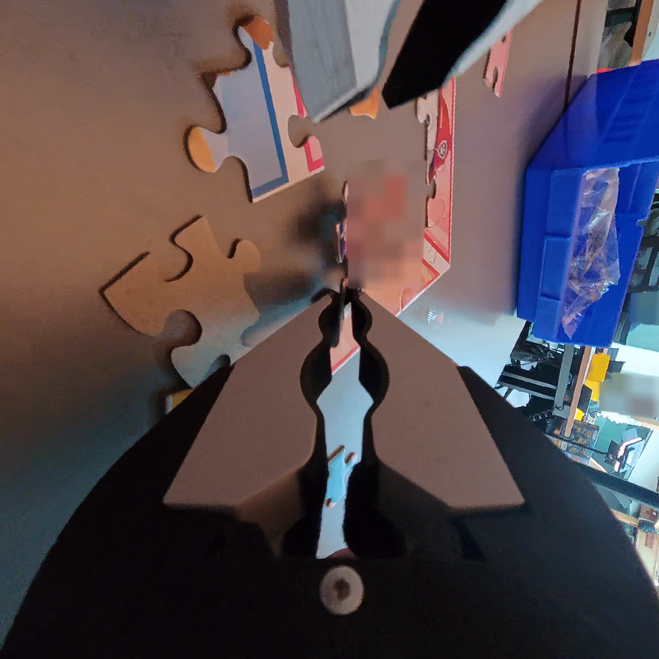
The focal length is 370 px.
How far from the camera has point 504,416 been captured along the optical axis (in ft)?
0.26

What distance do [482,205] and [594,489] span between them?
25.2 cm

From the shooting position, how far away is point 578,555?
5.5 cm

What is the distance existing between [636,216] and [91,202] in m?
0.69

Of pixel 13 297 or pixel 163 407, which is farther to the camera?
pixel 163 407

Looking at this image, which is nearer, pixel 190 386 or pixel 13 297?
pixel 13 297

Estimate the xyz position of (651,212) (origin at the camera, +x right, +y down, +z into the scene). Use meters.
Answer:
(2.748, -0.996, 3.060)

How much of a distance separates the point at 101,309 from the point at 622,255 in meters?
0.62

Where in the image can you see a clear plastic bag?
[590, 247]

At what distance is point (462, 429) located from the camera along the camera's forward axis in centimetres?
7.7

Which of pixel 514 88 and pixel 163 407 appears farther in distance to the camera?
pixel 514 88

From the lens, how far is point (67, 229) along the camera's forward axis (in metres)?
0.08

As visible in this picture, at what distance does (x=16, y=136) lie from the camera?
2.91 inches

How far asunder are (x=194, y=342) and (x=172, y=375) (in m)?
0.01

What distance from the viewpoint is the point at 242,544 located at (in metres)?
0.06

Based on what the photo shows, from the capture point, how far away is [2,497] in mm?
86

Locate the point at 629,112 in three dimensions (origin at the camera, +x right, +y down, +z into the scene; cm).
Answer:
(28.5, -20.5, 34.3)

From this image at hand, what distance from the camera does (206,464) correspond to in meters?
0.07
